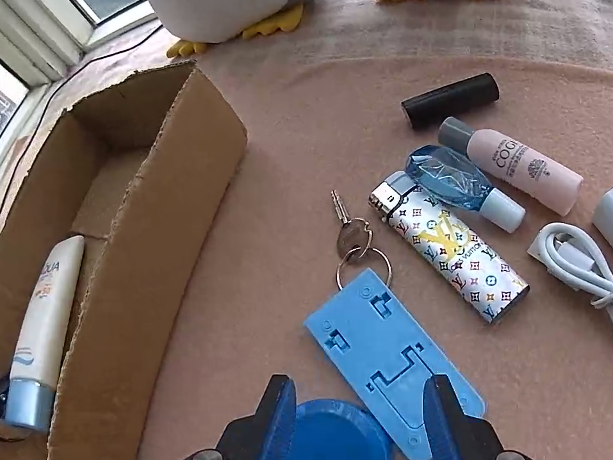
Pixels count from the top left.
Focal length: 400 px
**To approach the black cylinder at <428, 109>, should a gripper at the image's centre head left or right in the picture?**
right

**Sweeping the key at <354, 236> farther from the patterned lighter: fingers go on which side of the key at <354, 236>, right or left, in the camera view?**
right

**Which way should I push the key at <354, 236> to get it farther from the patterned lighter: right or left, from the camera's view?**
left

